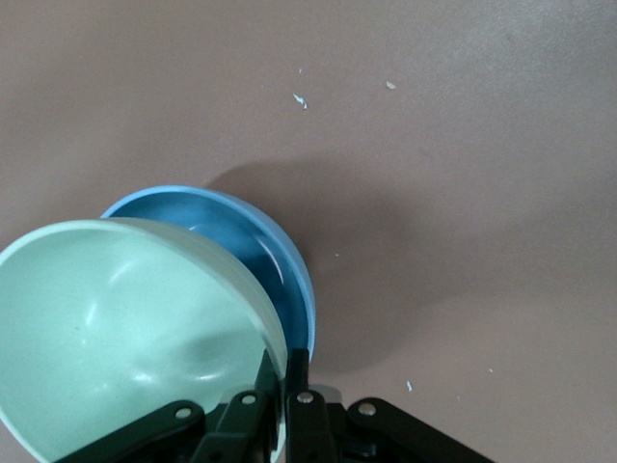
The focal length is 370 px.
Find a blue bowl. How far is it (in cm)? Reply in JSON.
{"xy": [234, 224], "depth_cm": 22.4}
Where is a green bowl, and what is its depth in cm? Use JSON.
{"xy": [131, 315], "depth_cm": 20.4}
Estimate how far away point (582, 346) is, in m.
0.200
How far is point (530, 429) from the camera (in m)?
0.217
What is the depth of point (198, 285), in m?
0.202
